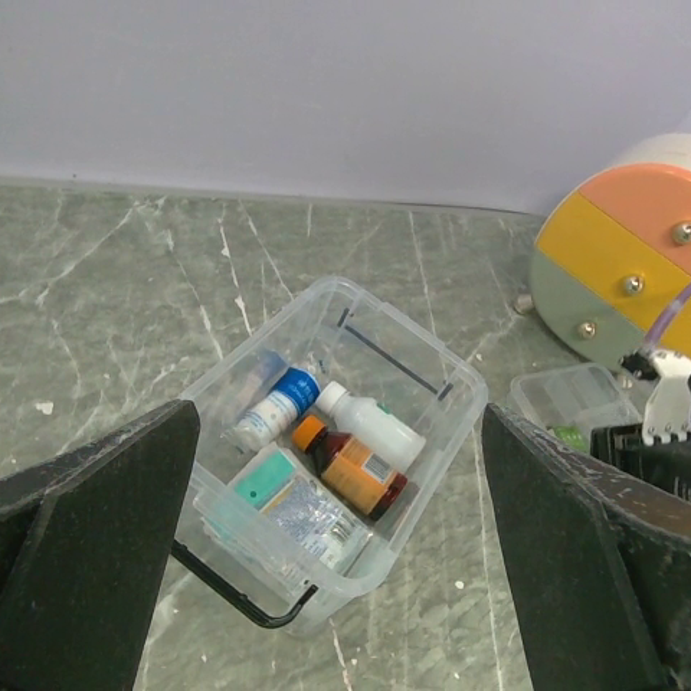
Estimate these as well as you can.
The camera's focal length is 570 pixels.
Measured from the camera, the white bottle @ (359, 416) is 48.7 centimeters away.
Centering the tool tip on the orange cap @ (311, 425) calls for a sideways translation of 4.4 centimeters to the left.
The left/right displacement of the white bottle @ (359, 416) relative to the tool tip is 0.4 centimeters to the left.
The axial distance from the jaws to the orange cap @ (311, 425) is 17.3 centimeters.
